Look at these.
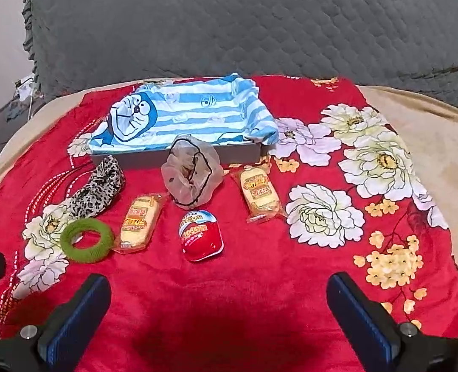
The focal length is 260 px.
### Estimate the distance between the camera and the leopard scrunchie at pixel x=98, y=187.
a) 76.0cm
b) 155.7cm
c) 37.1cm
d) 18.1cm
c

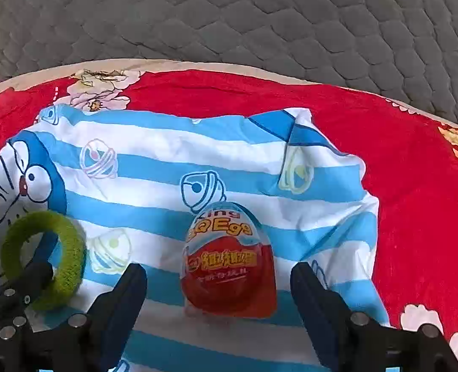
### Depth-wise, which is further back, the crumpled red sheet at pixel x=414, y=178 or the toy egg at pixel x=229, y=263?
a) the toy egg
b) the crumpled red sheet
b

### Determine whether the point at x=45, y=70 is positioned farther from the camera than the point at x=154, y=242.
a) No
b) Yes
b

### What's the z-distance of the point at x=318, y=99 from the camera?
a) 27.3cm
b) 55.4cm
a

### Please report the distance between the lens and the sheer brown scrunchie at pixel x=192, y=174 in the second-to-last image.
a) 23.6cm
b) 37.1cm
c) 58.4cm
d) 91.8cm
b

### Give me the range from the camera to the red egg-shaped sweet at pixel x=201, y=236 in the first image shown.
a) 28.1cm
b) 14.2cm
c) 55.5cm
a

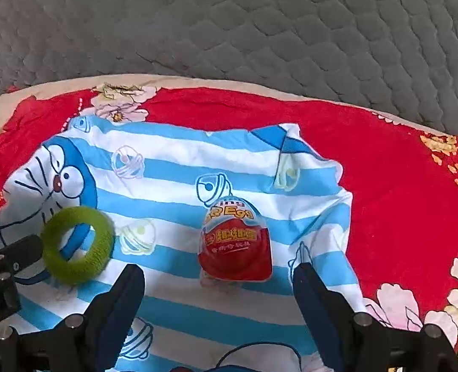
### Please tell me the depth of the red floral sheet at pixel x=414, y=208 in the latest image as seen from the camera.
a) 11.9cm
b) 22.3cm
b

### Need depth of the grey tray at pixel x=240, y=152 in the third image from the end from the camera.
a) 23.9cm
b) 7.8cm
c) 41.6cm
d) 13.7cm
c

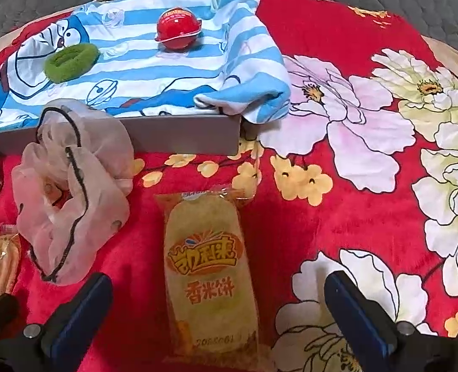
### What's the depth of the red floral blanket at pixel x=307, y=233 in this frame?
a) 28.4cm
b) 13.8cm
b

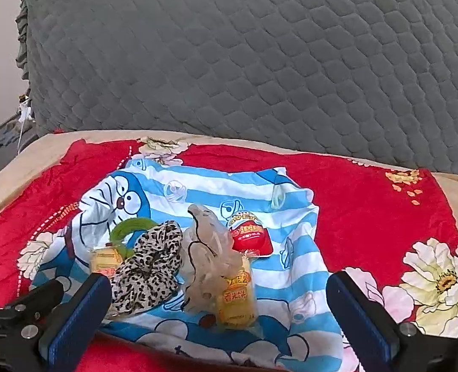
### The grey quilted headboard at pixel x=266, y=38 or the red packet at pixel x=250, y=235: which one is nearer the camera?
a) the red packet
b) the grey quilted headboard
a

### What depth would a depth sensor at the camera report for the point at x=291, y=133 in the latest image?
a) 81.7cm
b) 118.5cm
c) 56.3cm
c

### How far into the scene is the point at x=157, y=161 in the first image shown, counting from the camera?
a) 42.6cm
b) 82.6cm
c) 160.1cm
a

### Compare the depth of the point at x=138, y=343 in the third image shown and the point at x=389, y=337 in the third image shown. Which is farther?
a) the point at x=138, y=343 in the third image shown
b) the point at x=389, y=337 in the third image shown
a

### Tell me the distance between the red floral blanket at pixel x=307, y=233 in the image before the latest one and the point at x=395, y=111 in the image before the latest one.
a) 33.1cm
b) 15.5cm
b

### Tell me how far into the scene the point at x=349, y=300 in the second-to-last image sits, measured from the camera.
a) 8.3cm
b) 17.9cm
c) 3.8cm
a

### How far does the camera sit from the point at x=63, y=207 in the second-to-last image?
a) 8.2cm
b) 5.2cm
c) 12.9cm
c

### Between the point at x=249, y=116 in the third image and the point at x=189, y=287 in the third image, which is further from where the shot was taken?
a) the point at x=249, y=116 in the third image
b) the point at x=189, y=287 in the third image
a

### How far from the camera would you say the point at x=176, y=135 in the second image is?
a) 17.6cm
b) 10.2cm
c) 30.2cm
a

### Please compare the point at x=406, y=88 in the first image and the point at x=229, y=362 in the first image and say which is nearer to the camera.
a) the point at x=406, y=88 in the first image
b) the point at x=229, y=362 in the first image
b

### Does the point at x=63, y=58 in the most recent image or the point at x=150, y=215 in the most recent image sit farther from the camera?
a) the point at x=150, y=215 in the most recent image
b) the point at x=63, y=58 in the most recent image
b

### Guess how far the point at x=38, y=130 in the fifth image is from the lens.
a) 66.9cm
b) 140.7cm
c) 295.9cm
a

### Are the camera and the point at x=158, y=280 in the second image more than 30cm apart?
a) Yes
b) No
b

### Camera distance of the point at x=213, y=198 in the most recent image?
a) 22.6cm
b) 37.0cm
b

